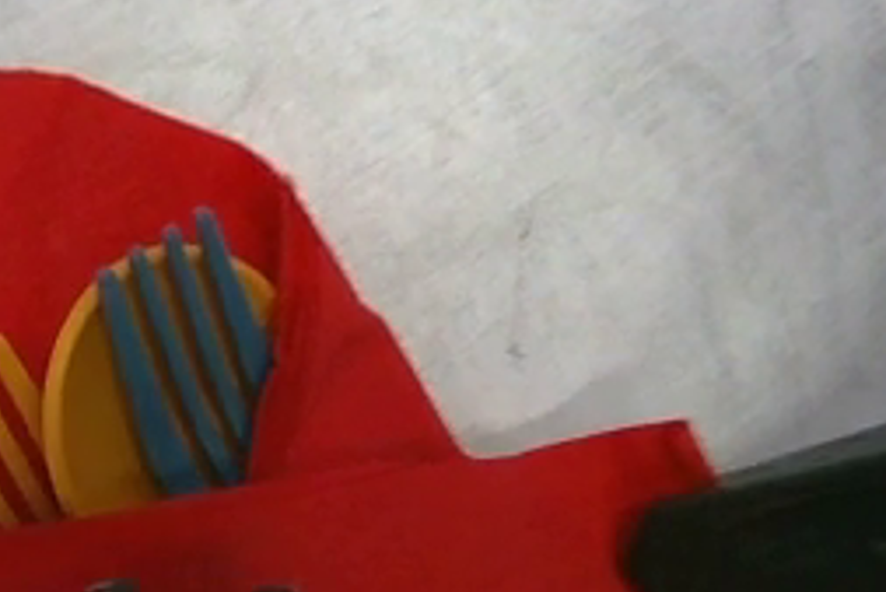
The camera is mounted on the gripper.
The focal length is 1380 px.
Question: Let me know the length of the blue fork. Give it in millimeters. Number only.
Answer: 31

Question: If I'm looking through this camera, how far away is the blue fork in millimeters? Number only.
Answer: 173

